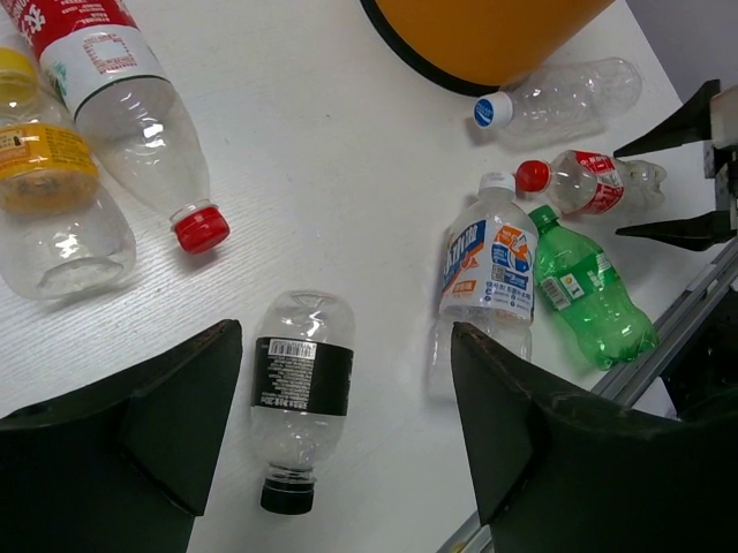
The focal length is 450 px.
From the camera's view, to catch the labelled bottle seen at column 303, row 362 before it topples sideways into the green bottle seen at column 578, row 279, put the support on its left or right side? right
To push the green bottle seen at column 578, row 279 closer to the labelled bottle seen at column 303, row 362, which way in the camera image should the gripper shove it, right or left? left
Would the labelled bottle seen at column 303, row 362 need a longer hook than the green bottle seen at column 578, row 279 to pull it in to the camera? no
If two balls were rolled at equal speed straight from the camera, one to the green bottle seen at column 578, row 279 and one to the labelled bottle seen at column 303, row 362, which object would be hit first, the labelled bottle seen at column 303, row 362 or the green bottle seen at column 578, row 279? the labelled bottle
